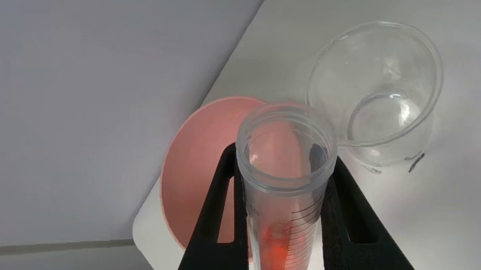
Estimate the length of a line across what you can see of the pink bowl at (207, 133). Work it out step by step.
True span ~ 13.1 cm
Opposite edges: (165, 219), (232, 97)
Span in the image = sqrt((232 - 165)**2 + (219 - 97)**2) = 139 px
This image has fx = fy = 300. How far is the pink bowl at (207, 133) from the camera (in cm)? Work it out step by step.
Depth = focal length * true span / span in the image = 300 * 13.1 / 139 = 28.3 cm
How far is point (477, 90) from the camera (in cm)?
24.3
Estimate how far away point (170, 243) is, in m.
0.374
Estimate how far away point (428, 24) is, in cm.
27.0
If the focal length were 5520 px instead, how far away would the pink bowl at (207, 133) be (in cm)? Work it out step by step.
Depth = focal length * true span / span in the image = 5520 * 13.1 / 139 = 520.2 cm
